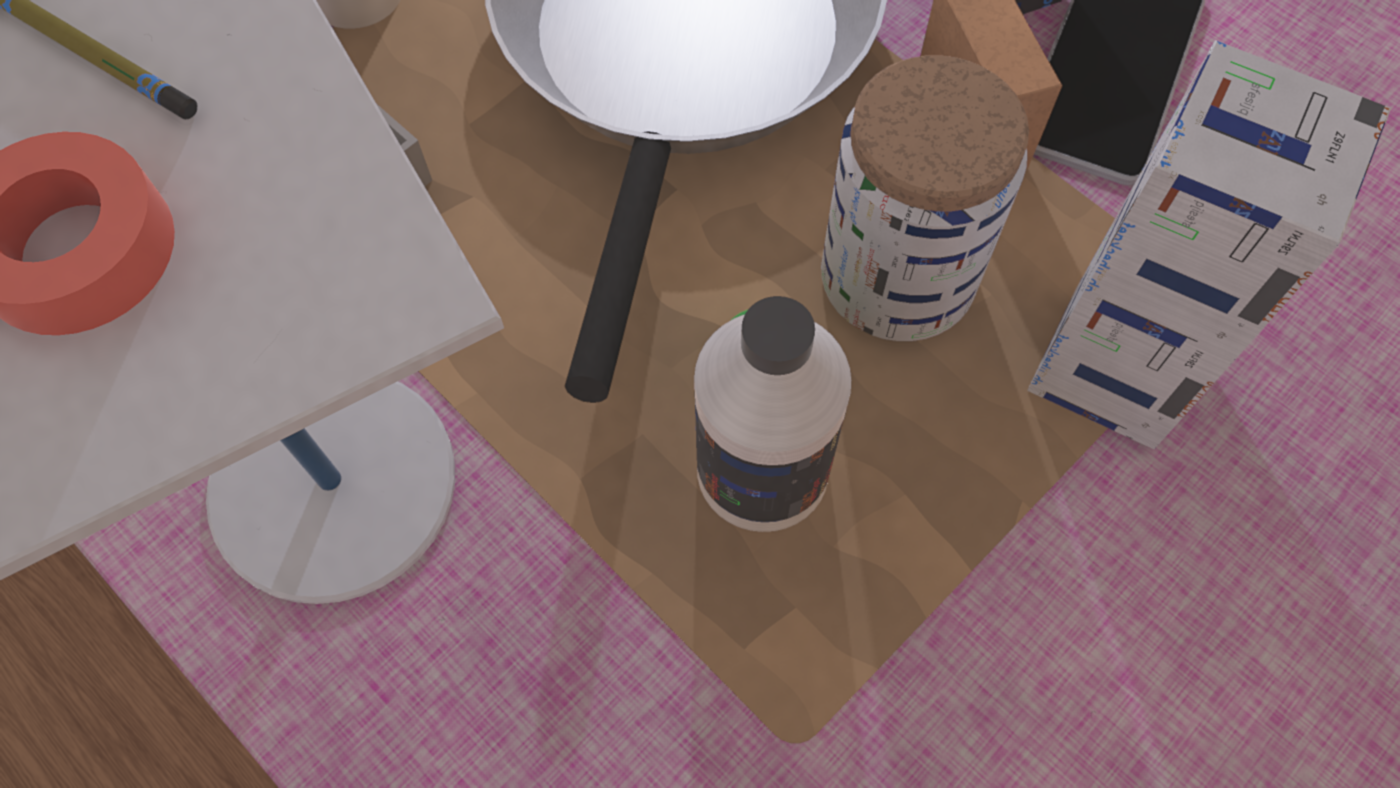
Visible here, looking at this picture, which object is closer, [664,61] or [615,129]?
[615,129]

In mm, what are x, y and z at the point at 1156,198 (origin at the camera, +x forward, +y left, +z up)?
(471, -181, 77)

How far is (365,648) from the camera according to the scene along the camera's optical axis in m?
0.590

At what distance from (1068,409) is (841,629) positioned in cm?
17.4

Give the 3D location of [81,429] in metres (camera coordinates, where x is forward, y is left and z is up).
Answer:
(0.337, 0.175, -0.010)

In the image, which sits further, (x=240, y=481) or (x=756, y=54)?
(x=756, y=54)

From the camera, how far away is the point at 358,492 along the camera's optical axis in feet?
2.020

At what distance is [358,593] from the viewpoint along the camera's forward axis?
595 millimetres

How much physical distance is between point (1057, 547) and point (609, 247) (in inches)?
10.89

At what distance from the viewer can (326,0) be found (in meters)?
0.725

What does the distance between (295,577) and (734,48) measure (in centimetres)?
40.5

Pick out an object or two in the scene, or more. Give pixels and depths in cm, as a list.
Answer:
- box (1210, 241): 47.6 cm
- bottle (769, 414): 50.2 cm

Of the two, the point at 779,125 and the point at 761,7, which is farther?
the point at 761,7

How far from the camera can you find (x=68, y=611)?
1469 mm

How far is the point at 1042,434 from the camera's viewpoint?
24.90 inches

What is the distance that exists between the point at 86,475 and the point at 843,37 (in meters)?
0.533

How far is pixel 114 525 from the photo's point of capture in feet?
2.026

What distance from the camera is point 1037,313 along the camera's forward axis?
66.3cm
